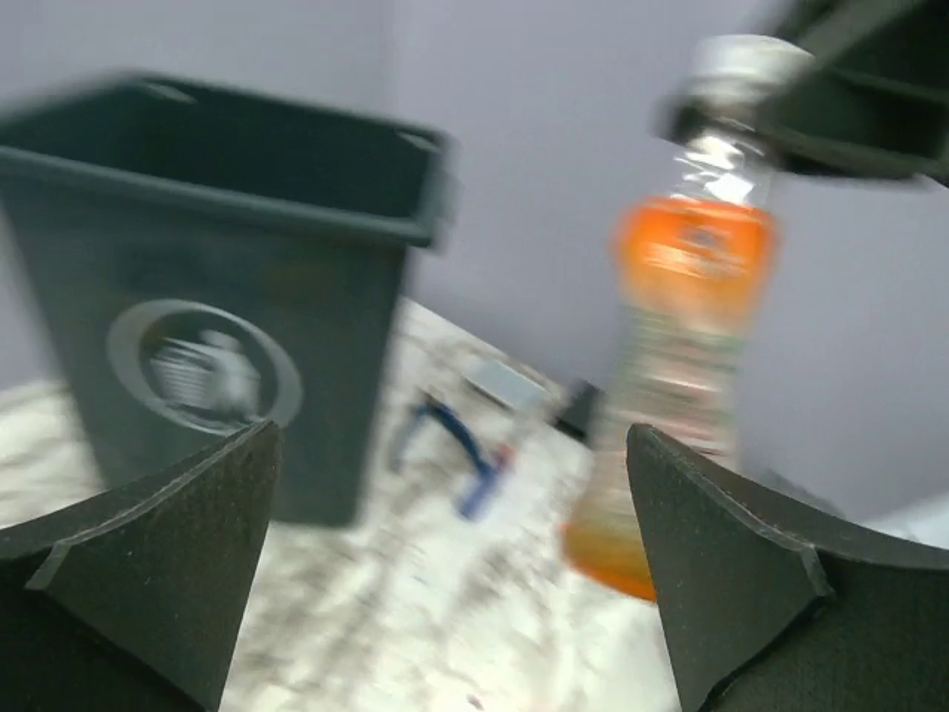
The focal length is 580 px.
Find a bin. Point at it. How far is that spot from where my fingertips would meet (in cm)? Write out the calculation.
Where the fingertips would meet: at (452, 437), depth ≈ 14.9 cm
Bin: at (215, 236), depth ≈ 37.7 cm
Forward = object depth - fingertip depth = 37.7 - 14.9 = 22.8 cm
Right of the fingertips ≈ -16.5 cm
Down from the fingertips ≈ -10.1 cm
Total distance = sqrt(forward^2 + right^2 + down^2) = sqrt(22.8^2 + (-16.5)^2 + (-10.1)^2) = 29.9 cm
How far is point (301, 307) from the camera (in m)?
0.408
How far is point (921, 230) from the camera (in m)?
0.574
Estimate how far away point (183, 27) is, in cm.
61.8
